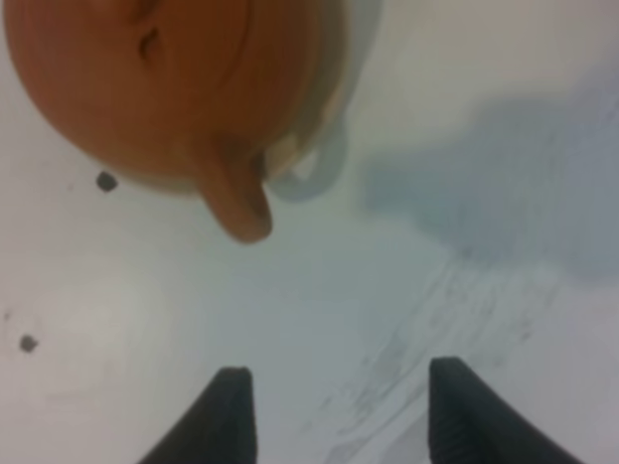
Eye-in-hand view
Can you tell how far the spot at pixel (503,300) is from the camera, in cm?
=> 22.7 centimeters
Which one is farther, camera-wise: the spot at pixel (70,353) or the spot at pixel (56,38)?
=> the spot at pixel (70,353)
Does the spot at pixel (209,152) or the spot at pixel (29,189) sit farther from the camera?
=> the spot at pixel (29,189)
Pick the nearer of the spot at pixel (522,22) and the spot at pixel (189,147).
=> the spot at pixel (189,147)
How far is the spot at pixel (189,147) to the spot at pixel (503,300), in cm?
=> 13.1 centimeters
how far is it the spot at pixel (70,353) to the spot at pixel (522,22)
(in cm)
=> 20.7 centimeters
Measure the straight-line distance from the spot at pixel (29,189) to the spot at pixel (209,152). (in cm)
=> 10.1 centimeters
